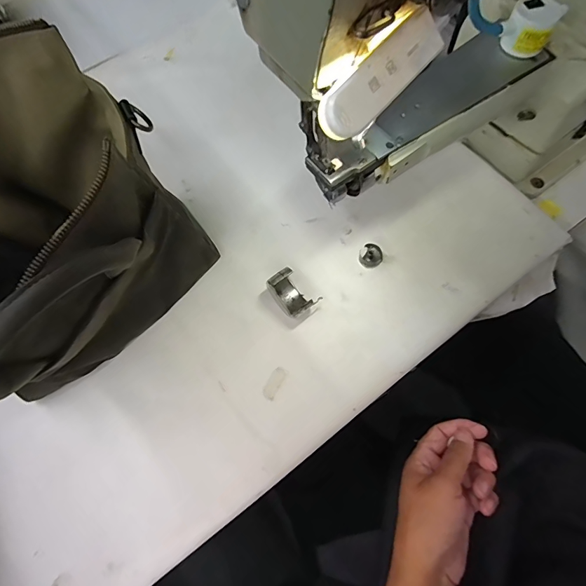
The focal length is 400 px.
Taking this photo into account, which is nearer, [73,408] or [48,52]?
[48,52]

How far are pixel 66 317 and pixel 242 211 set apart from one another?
24.8 centimetres

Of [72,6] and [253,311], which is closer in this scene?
[253,311]

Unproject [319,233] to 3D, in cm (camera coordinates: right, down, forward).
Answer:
(3.0, -6.6, 44.9)

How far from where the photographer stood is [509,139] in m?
0.44

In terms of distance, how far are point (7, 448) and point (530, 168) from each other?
61.0 cm

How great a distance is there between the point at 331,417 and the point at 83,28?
749 mm

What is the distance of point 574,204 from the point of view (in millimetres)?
477

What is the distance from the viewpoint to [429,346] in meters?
0.40

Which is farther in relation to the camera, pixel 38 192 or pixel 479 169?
pixel 479 169

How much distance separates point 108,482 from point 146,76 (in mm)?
538

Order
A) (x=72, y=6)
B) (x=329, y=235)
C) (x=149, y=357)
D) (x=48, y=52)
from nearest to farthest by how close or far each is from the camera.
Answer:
(x=48, y=52) < (x=149, y=357) < (x=329, y=235) < (x=72, y=6)

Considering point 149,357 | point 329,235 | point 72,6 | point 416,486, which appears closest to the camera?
point 416,486

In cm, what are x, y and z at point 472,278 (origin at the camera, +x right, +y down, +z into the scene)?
(18.6, -1.5, 41.5)

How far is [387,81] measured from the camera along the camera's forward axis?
0.20 metres

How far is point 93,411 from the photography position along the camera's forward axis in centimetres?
38.3

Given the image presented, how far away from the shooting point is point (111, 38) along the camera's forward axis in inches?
25.58

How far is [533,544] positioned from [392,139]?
429 millimetres

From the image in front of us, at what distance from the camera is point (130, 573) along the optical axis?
1.065 feet

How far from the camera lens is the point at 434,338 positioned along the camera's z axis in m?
0.40

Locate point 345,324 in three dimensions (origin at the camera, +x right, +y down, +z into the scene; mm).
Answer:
(53, 32, 407)

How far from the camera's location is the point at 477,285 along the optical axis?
41.2cm

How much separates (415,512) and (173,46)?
2.154ft
